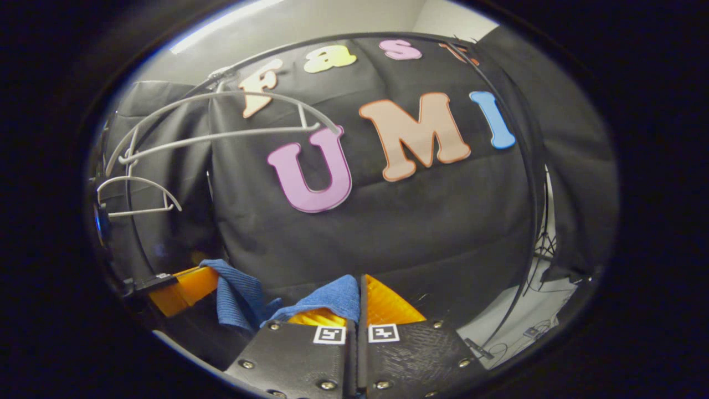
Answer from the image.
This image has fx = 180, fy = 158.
- From the camera, how far is the point at (277,171) in millimeters?
= 595
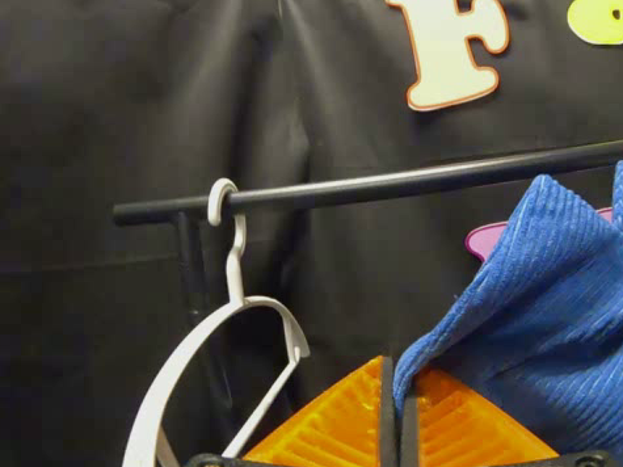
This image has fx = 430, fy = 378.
- From the camera, how far is the point at (619,9) in millimeters?
= 509
